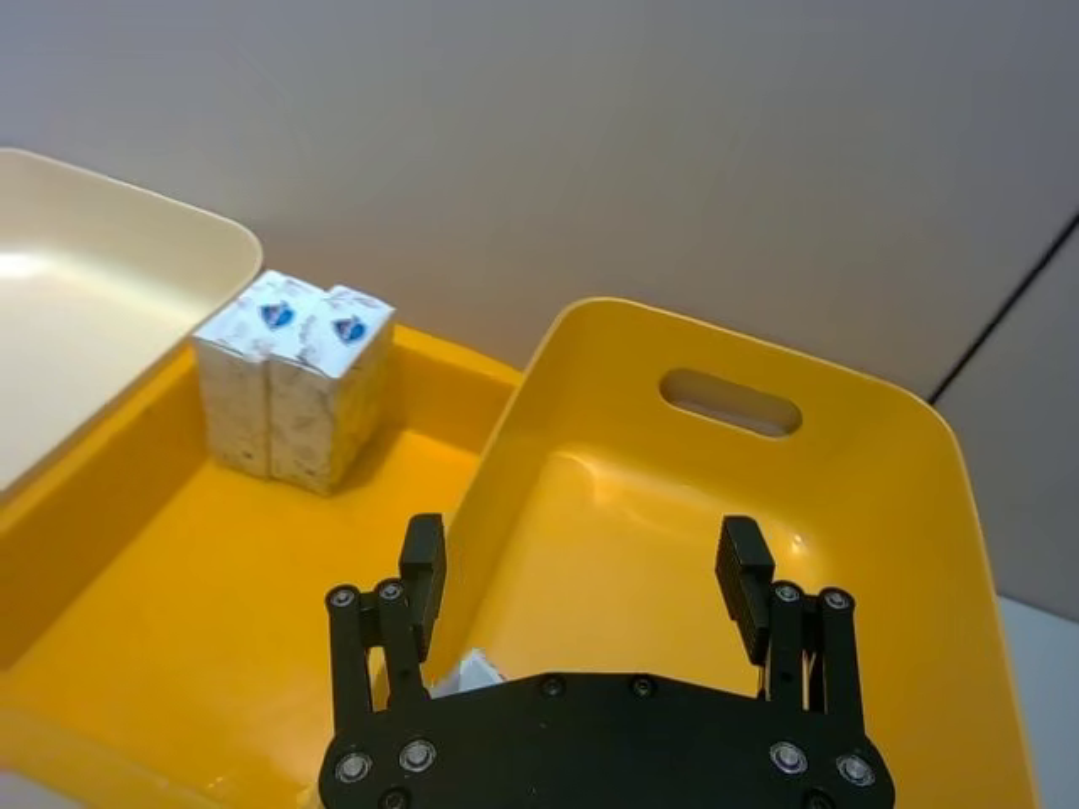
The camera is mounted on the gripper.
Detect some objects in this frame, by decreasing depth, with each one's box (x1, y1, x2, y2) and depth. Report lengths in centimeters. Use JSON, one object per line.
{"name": "cream plastic bin", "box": [0, 148, 261, 504], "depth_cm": 45.6}
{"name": "yellow plastic bin", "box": [432, 300, 1035, 809], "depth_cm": 38.3}
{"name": "yellow plastic bin", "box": [0, 327, 519, 809], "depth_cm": 30.6}
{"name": "white patterned box", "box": [194, 270, 322, 477], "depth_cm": 30.0}
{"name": "white patterned box", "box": [268, 287, 395, 494], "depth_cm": 30.0}

